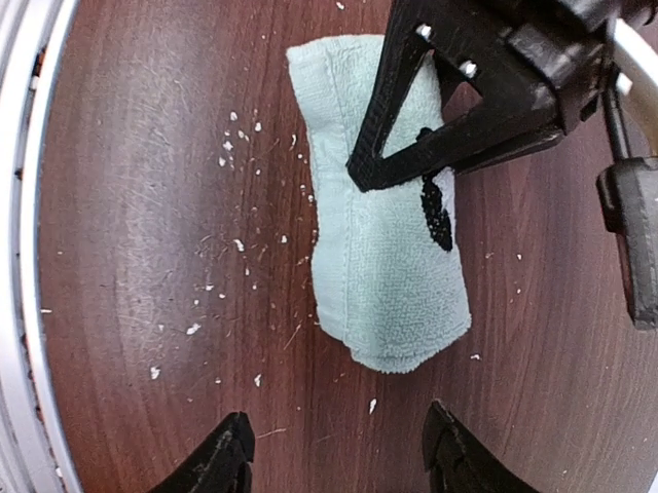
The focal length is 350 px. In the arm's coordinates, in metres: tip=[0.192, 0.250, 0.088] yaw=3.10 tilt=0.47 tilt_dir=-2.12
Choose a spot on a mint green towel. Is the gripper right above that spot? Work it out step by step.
Mint green towel: pixel (389, 288)
Spot straight below the gripper: (302, 353)
Offset right in the picture ≈ 0.024 m
Offset up in the picture ≈ 0.038 m
Picture right, in the arm's axes = (cos(yaw), sin(yaw)) = (cos(3.10), sin(3.10)) = (-0.999, 0.042)
Picture up, in the arm's axes = (-sin(yaw), cos(yaw)) = (-0.042, -0.999)
Move = offset right * picture right + offset up * picture up = 0.024 * (-0.999, 0.042) + 0.038 * (-0.042, -0.999) = (-0.026, -0.037) m
Goal = tip + move = (0.192, 0.250) + (-0.026, -0.037) = (0.166, 0.213) m
Length of the move = sqrt((-0.026)^2 + (-0.037)^2) = 0.045 m
Lined up (within 0.02 m)? 0.045 >= 0.02, so no
